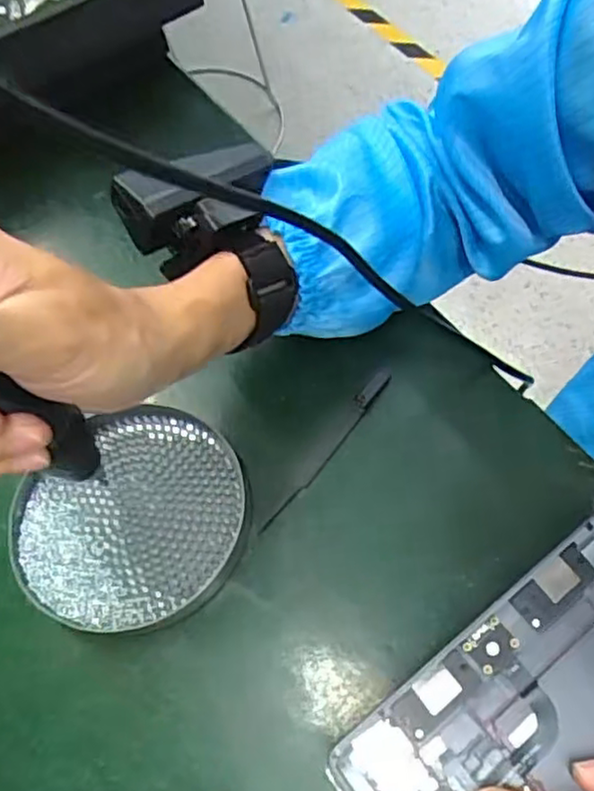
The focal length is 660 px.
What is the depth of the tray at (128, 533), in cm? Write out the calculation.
Endpoints: (8, 519), (246, 519)
Actual size: about 12.2 cm
Size in the image = 246 - 8 = 238 px
Depth = focal length * actual size / size in the image = 660 * 12.2 / 238 = 33.8 cm
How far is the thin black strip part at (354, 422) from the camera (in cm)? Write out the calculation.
Endpoints: (389, 369), (268, 531)
Actual size: about 11.0 cm
Size in the image = sqrt((389 - 268)^2 + (531 - 369)^2) = 202 px
Depth = focal length * actual size / size in the image = 660 * 11.0 / 202 = 35.9 cm
